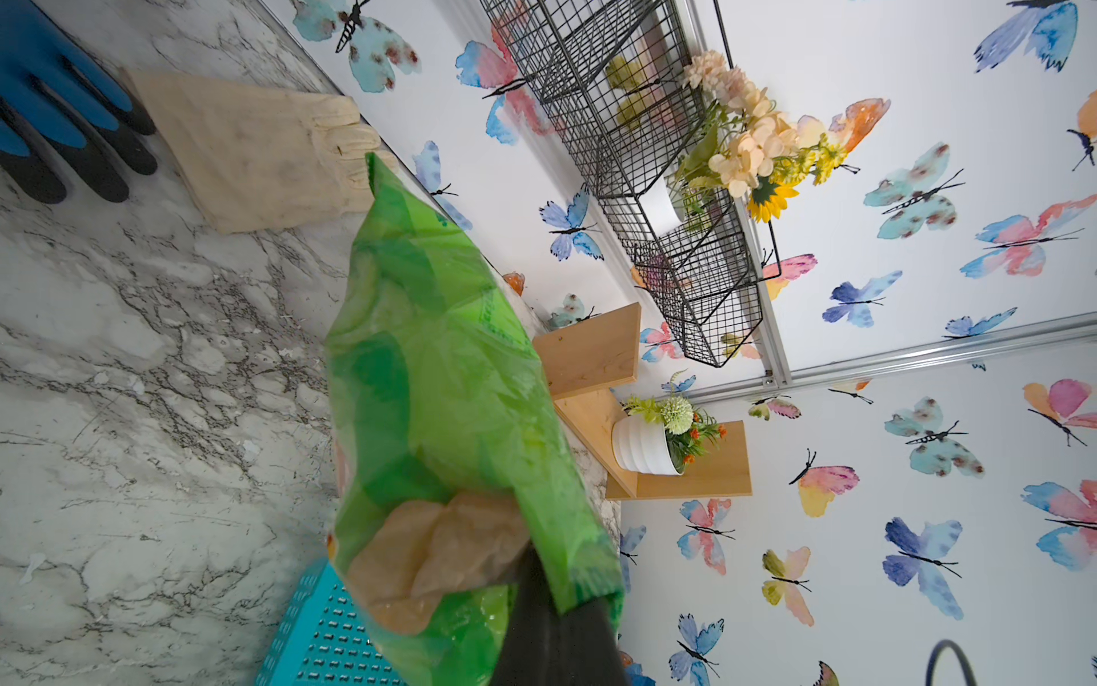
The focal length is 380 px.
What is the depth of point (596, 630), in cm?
6.7
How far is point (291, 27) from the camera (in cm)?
46.0
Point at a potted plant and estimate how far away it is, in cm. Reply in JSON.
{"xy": [664, 432], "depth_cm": 69.1}
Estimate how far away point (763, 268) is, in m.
0.662
